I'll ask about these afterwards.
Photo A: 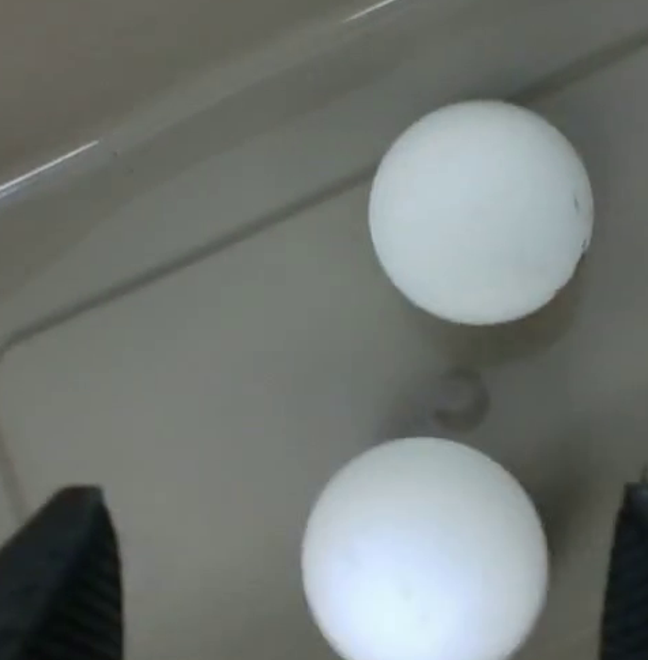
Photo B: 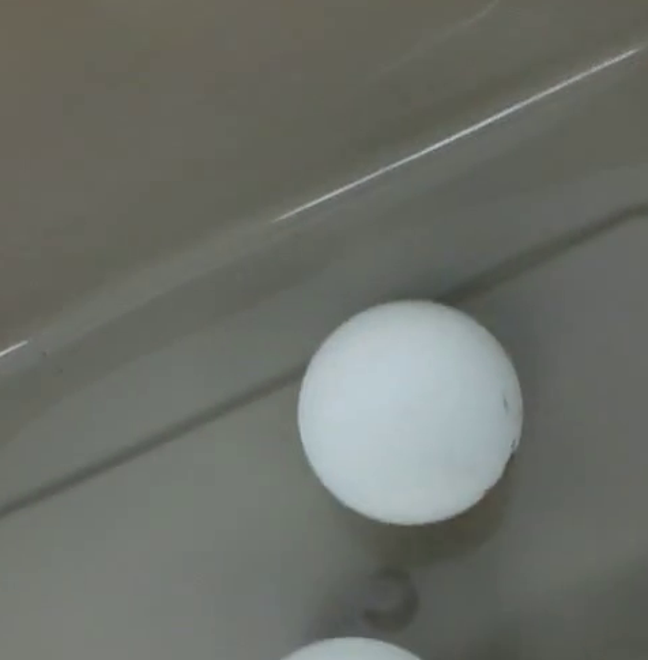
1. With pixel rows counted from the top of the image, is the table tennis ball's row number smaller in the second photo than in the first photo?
no
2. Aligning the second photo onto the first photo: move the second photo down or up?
up
